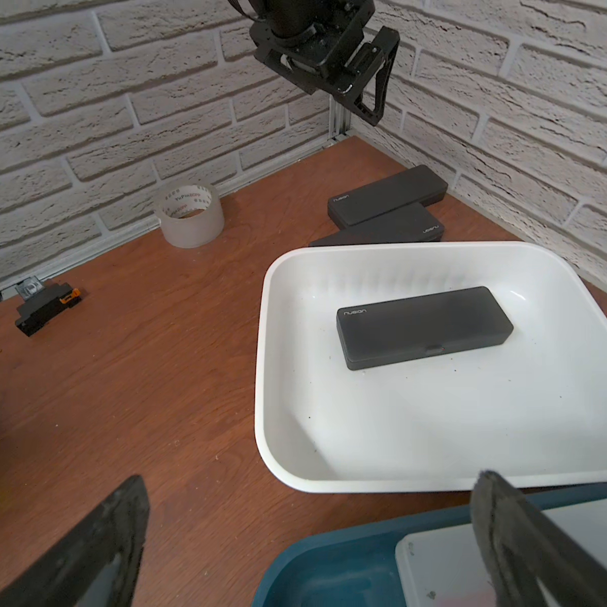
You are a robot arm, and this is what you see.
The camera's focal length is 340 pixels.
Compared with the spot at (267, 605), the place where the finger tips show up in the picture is higher.
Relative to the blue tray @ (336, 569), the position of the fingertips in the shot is higher.
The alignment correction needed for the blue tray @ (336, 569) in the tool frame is 17mm to the right and 223mm down.
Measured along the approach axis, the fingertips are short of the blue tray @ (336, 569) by 96mm.
